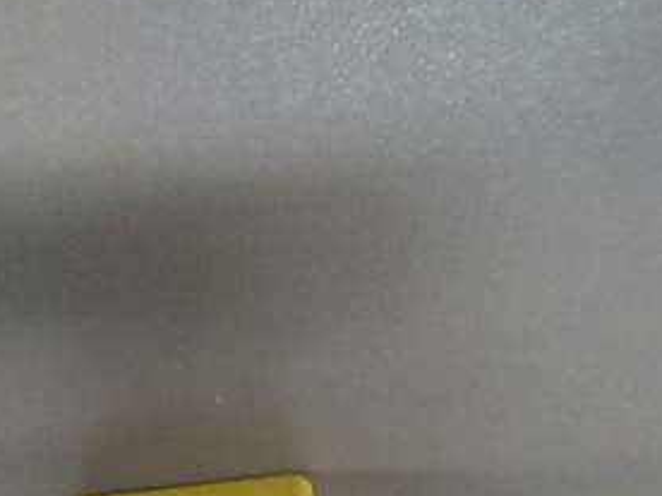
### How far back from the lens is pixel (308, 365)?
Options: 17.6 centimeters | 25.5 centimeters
17.6 centimeters

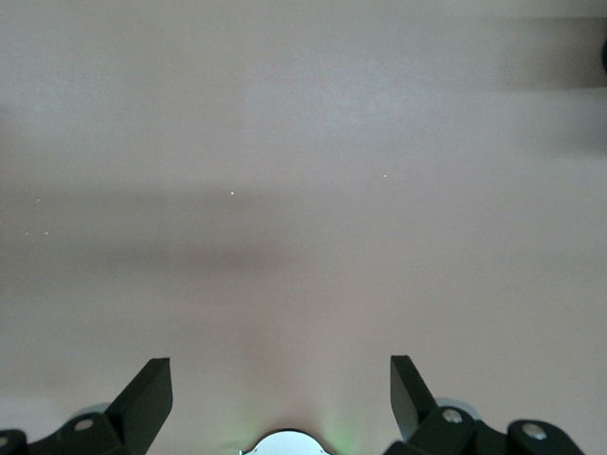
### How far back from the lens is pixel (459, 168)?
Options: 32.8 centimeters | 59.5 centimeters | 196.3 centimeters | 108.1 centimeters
59.5 centimeters

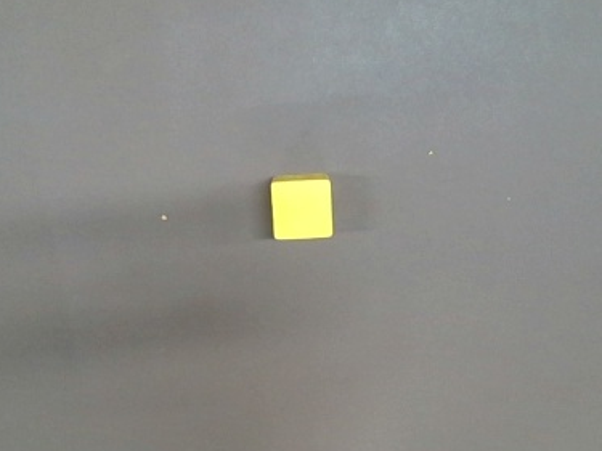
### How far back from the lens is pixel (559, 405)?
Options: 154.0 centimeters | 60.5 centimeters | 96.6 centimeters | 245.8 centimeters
60.5 centimeters

